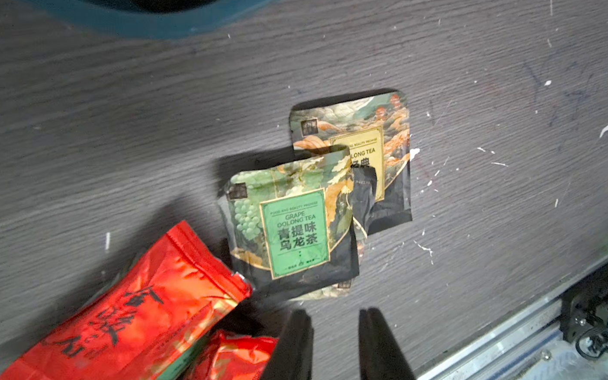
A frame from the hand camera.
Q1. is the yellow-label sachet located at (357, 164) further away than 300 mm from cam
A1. no

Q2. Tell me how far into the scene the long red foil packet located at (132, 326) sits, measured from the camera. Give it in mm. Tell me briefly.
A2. Close to 153 mm.

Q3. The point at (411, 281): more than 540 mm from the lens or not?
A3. no

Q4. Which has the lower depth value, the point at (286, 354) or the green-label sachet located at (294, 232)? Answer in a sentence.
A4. I'd say the point at (286, 354).

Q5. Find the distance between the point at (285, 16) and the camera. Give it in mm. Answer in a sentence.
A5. Its depth is about 145 mm.

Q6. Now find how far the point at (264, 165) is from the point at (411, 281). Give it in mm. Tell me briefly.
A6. Best guess: 149 mm.

